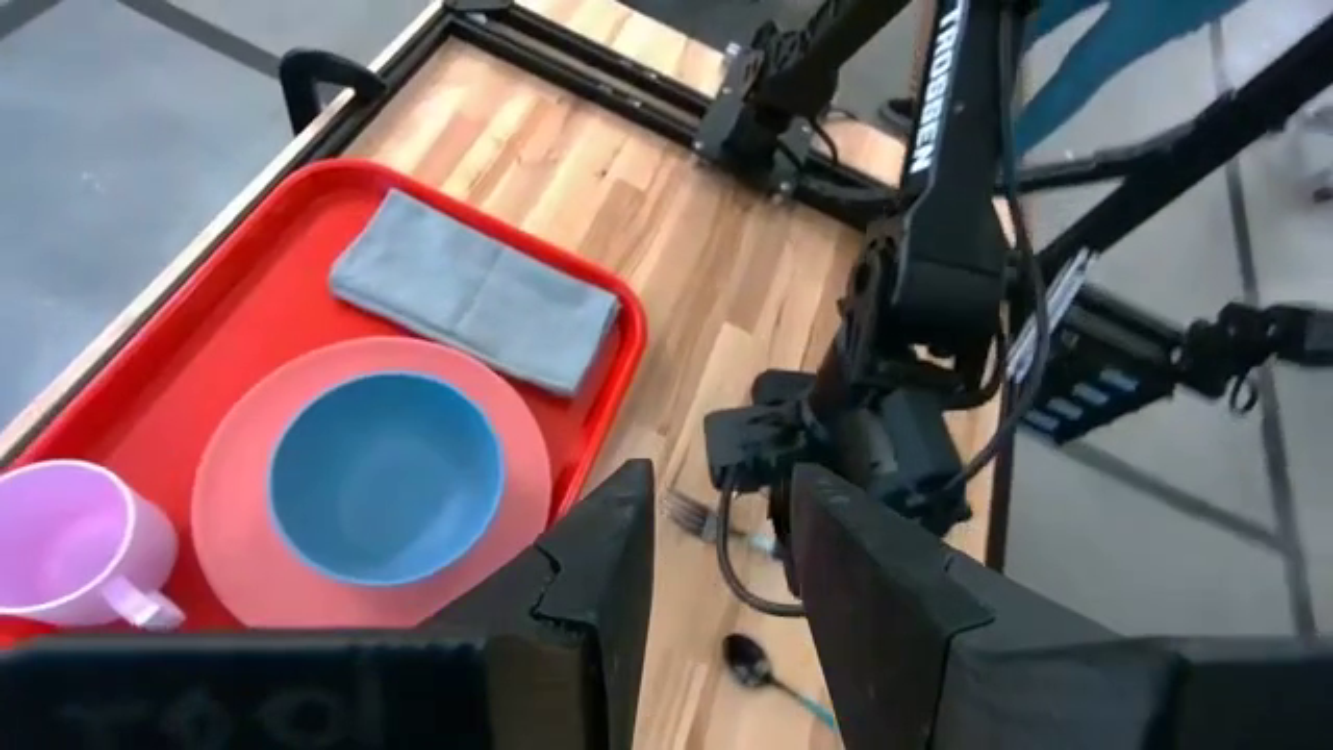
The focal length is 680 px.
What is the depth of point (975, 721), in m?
0.060
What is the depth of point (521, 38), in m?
0.778
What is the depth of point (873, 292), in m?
0.363
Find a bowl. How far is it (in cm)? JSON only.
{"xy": [386, 467], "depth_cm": 50.9}
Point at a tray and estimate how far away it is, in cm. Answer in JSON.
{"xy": [253, 313], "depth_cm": 55.5}
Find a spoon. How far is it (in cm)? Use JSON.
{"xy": [742, 653], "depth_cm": 53.4}
